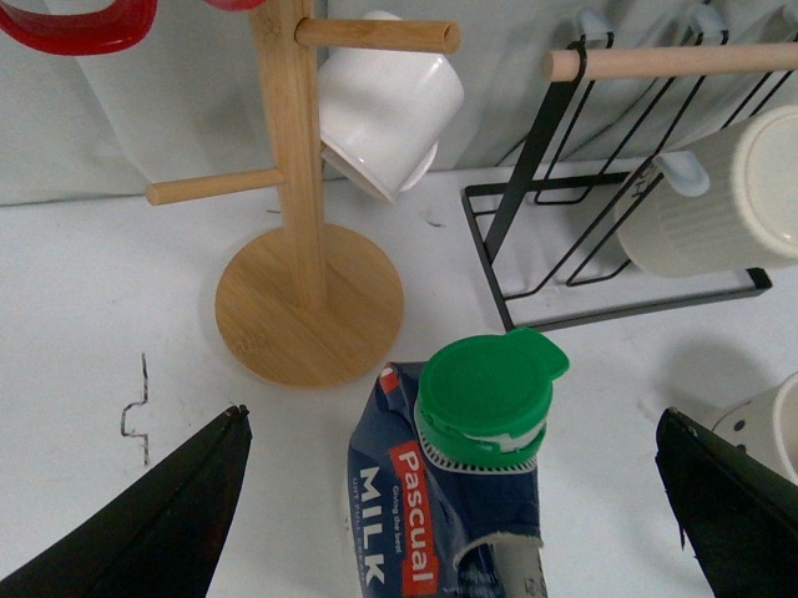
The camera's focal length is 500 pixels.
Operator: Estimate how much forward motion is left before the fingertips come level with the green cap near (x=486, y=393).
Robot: 0.9cm
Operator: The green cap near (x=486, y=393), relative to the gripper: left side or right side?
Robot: Right
